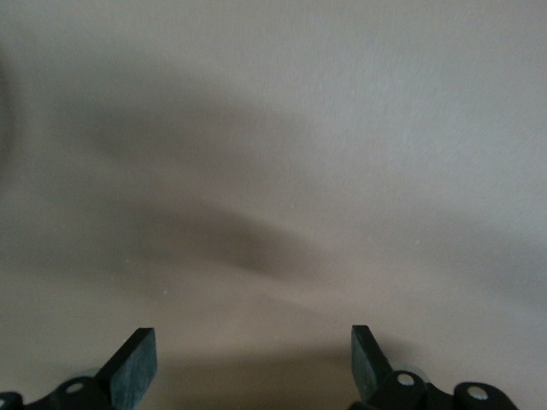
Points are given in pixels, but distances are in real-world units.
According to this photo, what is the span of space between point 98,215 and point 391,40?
20.4cm

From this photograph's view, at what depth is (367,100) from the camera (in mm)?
193

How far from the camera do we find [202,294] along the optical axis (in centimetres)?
22.8

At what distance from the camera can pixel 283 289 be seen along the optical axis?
229 mm

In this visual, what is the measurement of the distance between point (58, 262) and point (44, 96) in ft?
0.345

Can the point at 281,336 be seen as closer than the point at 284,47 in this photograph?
No

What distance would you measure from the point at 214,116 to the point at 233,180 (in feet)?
0.130

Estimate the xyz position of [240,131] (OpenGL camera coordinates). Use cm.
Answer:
(-2.1, 4.6, -19.6)

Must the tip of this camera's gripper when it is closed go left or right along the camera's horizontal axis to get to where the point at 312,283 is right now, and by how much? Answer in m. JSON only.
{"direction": "right", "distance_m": 0.035}

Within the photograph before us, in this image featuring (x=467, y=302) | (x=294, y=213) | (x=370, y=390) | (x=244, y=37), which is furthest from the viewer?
(x=467, y=302)

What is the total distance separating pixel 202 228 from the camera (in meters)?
0.214

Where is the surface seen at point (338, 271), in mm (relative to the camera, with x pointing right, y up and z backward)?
(42, -43, -226)

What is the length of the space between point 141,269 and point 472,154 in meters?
0.226

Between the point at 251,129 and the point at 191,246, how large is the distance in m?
0.085

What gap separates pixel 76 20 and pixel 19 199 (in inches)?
4.41

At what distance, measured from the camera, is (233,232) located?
21.5cm

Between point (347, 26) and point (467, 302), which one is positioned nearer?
point (347, 26)

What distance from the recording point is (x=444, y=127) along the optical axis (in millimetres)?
199

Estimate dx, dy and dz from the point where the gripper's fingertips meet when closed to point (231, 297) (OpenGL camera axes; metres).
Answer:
(-0.021, 0.000, -0.066)

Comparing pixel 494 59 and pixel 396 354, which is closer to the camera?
pixel 494 59

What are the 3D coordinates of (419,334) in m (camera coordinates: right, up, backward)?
(0.106, -0.094, -0.245)

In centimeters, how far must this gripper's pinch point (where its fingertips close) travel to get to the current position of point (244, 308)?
7.0

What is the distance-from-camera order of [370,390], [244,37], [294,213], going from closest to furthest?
[370,390] < [244,37] < [294,213]

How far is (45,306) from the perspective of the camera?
0.227 metres

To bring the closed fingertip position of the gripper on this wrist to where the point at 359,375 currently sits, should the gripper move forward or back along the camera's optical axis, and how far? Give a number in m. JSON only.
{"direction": "back", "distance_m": 0.031}

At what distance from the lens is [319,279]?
0.748ft

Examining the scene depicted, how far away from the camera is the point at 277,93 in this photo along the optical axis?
19.0 cm
